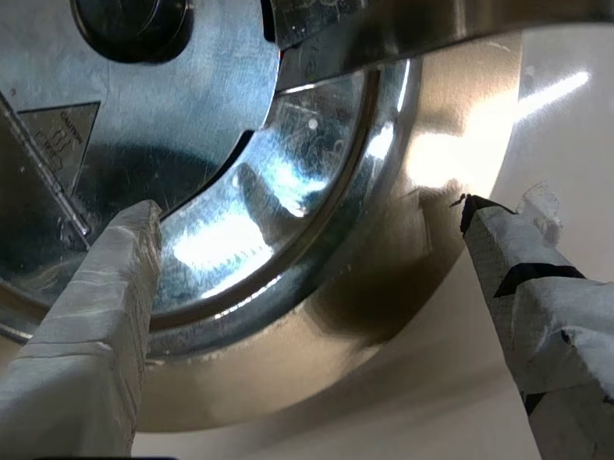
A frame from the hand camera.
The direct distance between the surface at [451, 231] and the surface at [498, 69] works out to 5.4 cm.
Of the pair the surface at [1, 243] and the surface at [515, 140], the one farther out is the surface at [1, 243].
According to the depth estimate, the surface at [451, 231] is 17.5 cm from the camera.
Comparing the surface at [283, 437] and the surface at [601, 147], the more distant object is the surface at [283, 437].
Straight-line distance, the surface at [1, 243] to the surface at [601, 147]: 22.9 cm.
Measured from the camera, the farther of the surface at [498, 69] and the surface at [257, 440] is the surface at [257, 440].
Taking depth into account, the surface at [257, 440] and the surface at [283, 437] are 1.1 cm apart.
